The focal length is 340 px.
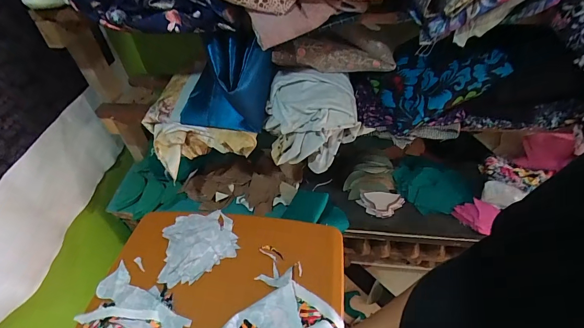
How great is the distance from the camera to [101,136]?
100.9cm

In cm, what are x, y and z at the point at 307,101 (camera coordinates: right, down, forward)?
(3.1, -12.3, 66.6)

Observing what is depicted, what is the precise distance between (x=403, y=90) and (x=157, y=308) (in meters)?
0.634

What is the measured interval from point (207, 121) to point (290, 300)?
1.291 feet

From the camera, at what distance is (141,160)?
1078 millimetres

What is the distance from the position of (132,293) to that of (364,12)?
679 millimetres

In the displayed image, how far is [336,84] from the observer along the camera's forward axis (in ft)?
2.288

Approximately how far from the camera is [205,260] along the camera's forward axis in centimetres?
69.6

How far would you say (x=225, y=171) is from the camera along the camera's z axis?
0.986 m

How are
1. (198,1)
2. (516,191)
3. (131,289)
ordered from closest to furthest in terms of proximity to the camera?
1. (198,1)
2. (131,289)
3. (516,191)

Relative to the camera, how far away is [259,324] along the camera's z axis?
59.7 cm

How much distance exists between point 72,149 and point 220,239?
515 millimetres

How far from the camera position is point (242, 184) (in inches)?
38.37

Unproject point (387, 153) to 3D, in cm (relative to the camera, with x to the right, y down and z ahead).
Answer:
(27.7, -2.9, 98.3)

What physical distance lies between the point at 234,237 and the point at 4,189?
1.618 ft

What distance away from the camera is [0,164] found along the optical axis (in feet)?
2.320

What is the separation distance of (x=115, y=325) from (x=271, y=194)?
0.460 metres

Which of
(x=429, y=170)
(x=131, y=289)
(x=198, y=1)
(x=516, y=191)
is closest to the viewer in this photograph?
(x=198, y=1)

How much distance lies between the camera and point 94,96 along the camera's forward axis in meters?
0.927

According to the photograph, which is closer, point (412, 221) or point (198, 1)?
point (198, 1)

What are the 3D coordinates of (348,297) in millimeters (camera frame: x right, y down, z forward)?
(223, 530, 1350)

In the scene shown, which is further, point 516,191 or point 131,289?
point 516,191
